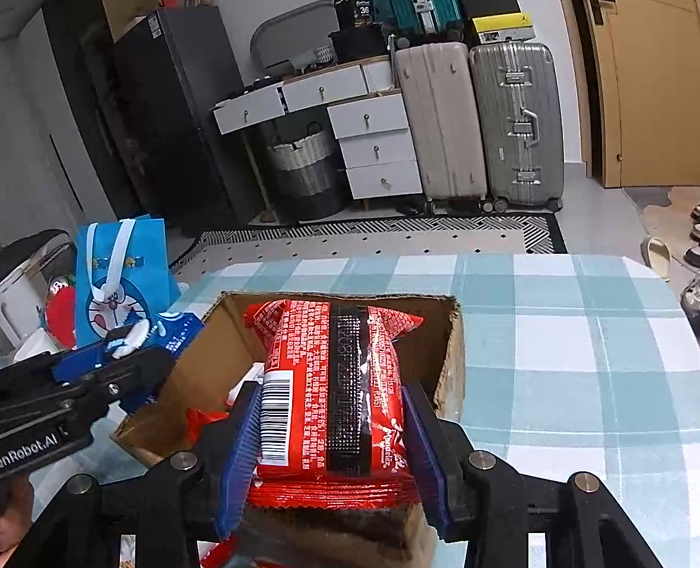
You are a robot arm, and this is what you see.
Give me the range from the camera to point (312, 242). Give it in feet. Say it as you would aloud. seven feet
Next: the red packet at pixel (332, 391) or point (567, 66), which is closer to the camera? the red packet at pixel (332, 391)
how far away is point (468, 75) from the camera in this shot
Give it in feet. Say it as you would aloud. five feet
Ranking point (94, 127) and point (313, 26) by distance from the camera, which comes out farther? point (94, 127)
